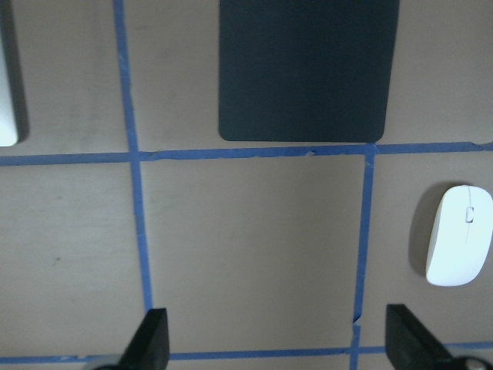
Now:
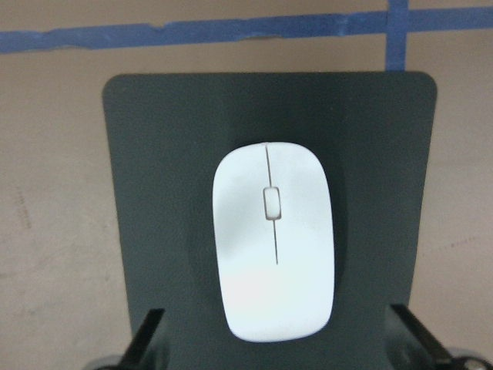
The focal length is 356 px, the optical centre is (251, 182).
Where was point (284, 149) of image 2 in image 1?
out of view
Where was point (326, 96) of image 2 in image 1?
out of view
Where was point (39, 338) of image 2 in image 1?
[160, 75]
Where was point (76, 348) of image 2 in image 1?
[182, 84]
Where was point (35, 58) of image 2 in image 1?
out of view
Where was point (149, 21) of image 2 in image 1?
out of view
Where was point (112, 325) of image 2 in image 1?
[206, 68]
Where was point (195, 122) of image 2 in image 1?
out of view
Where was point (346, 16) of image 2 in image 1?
out of view
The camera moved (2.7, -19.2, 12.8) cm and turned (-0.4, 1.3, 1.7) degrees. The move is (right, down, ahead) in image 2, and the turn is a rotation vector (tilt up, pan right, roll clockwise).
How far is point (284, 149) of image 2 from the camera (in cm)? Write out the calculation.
In image 1: out of view, so can't triangulate
Depth: about 16.9 cm
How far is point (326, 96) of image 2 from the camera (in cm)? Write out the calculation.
In image 1: out of view, so can't triangulate
Depth: about 17.5 cm
